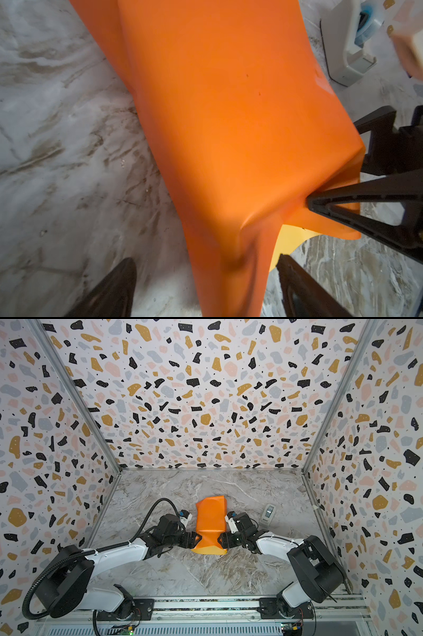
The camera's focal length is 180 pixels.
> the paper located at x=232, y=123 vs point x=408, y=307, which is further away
point x=408, y=307
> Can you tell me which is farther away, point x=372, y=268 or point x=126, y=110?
point x=372, y=268
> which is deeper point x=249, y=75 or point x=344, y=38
point x=344, y=38
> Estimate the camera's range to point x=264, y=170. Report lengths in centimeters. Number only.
9.6
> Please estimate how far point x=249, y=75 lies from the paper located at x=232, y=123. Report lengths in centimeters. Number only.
3.4
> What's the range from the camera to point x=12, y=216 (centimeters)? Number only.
10.8
